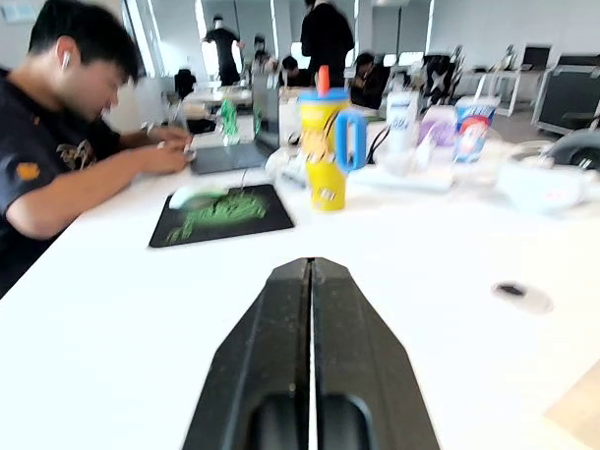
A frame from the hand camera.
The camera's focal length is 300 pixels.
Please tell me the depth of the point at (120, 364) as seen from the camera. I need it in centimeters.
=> 28.0
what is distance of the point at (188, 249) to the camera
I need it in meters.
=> 0.475
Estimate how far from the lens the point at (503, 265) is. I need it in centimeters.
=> 37.8
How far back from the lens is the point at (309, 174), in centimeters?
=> 54.8
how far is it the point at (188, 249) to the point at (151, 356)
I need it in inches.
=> 8.4
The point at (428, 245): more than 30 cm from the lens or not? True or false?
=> True.
